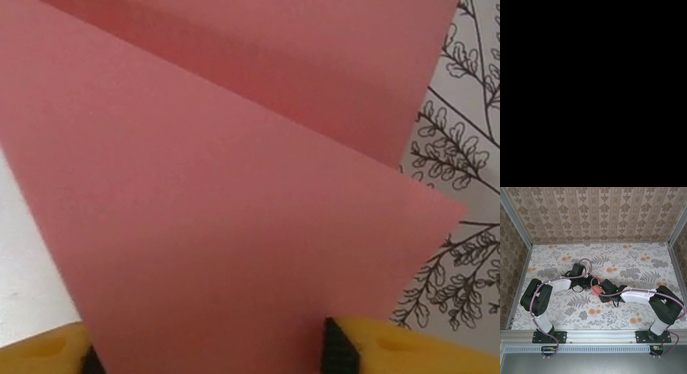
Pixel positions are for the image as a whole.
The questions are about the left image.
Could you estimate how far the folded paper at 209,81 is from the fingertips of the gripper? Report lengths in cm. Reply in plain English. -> Straight-line range from the fingertips to the folded paper at 209,81: 4.6 cm.
